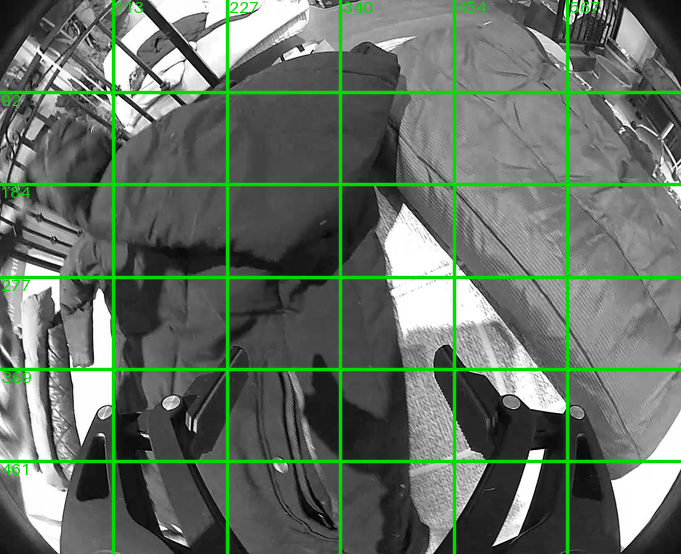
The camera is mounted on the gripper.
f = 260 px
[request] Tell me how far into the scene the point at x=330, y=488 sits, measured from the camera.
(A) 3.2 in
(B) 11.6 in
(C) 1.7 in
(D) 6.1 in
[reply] D
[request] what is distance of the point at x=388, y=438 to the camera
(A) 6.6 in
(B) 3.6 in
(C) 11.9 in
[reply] A
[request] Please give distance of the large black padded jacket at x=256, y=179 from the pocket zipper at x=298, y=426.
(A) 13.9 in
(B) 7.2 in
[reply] B
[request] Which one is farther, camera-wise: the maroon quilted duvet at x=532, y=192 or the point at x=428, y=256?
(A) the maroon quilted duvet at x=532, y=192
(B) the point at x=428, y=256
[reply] B
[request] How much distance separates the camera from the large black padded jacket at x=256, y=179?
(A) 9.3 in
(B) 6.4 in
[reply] B
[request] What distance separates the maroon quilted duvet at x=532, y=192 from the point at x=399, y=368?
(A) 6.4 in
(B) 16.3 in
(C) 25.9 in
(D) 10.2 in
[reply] A
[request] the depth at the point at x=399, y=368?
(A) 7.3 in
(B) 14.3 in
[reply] A
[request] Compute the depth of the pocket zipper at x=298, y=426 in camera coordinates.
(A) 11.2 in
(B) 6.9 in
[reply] B
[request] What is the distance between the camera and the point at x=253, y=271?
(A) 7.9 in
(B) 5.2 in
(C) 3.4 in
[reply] A
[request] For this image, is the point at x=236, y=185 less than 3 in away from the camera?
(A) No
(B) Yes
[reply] A
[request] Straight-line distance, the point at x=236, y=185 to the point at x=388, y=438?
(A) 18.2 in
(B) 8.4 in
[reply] B
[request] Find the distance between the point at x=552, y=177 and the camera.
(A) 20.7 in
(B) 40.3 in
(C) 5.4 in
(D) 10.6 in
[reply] C
